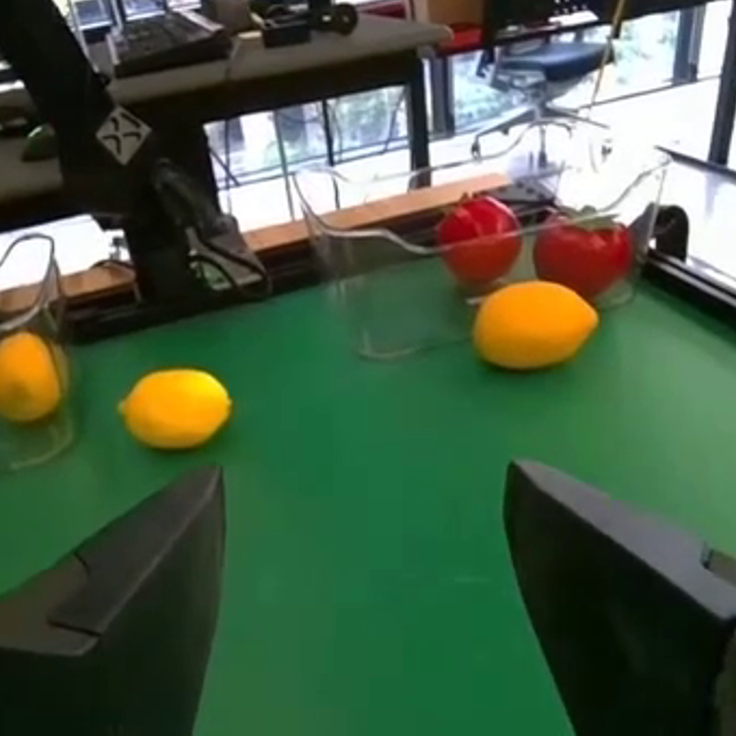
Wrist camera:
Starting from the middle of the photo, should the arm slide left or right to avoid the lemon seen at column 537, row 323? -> left
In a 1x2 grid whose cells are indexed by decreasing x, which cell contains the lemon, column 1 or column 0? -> column 0
